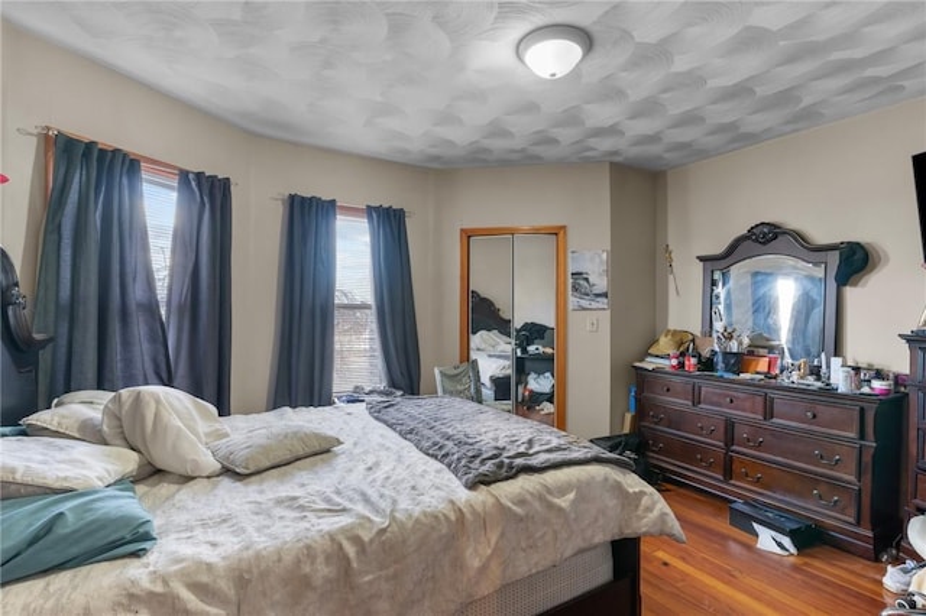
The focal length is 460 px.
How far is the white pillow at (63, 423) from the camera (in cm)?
155.2
